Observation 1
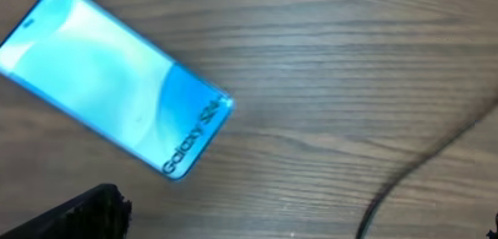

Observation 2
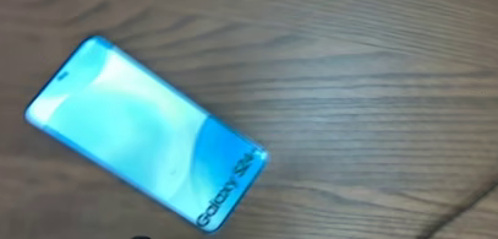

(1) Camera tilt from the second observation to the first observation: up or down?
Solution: down
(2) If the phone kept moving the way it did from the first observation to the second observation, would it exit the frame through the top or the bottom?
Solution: the bottom
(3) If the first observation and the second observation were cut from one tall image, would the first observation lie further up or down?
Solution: down
